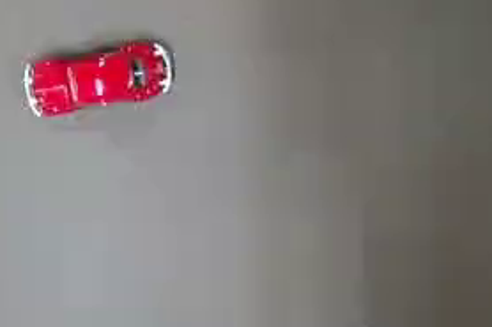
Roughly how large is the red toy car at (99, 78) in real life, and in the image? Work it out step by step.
Real size ≈ 11.8 cm
Edges: (27, 93), (171, 65)
Apparent size = sqrt((171 - 27)^2 + (93 - 65)^2) = 147 px
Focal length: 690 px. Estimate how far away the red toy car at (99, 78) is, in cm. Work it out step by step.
Distance from the camera = focal length * real size / apparent size = 690 * 11.8 / 147 = 55.4 cm
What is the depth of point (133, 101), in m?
0.543
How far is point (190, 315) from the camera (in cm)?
59.2
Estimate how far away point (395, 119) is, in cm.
56.9
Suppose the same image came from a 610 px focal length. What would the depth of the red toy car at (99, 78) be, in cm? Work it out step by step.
Distance from the camera = focal length * real size / apparent size = 610 * 11.8 / 147 = 49.0 cm
